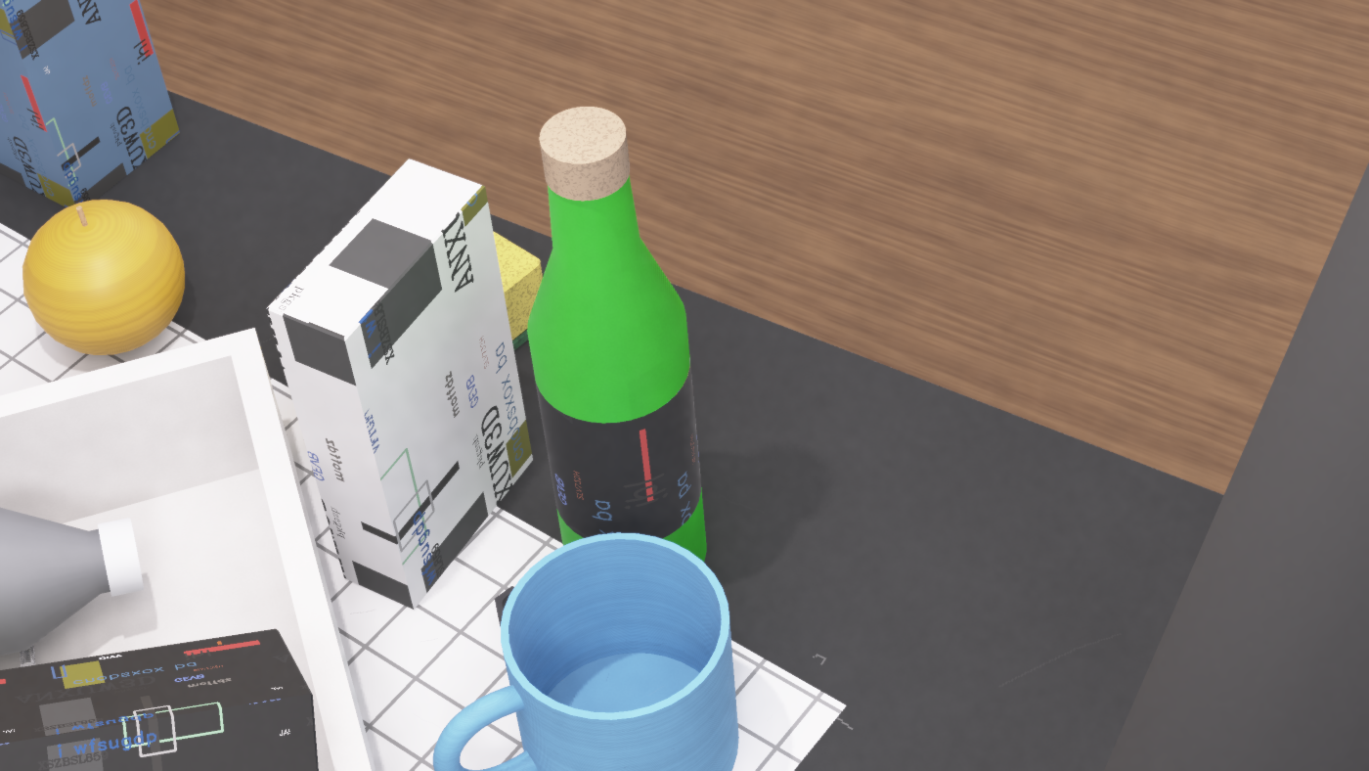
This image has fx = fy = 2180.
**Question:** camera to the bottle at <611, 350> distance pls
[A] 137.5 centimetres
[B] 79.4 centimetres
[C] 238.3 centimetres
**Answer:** [B] 79.4 centimetres

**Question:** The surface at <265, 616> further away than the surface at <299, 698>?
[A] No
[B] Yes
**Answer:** [B] Yes

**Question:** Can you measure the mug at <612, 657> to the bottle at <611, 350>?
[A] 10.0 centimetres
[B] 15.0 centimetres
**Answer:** [B] 15.0 centimetres

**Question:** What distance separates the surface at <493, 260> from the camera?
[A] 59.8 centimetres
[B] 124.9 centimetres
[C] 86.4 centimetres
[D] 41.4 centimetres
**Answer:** [C] 86.4 centimetres

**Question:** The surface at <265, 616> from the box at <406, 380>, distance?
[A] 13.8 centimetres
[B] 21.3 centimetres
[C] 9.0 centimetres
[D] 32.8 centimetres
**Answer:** [A] 13.8 centimetres

